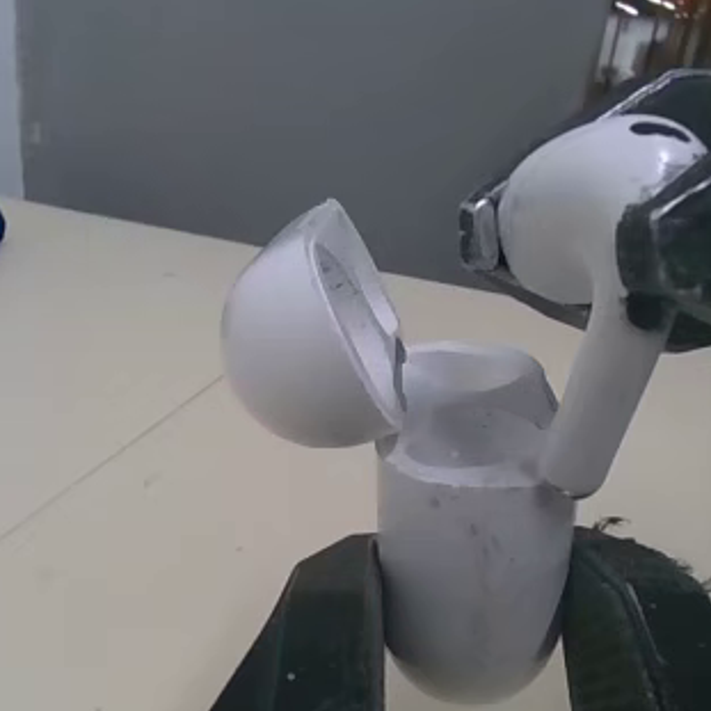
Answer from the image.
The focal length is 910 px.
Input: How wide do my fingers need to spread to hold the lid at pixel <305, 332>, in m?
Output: The lid at pixel <305, 332>: about 0.018 m.
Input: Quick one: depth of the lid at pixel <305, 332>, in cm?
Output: That's 7.7 cm.
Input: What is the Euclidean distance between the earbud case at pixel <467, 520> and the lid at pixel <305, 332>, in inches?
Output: ~0.9 in
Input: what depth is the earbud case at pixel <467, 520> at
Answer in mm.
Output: Depth: 81 mm.
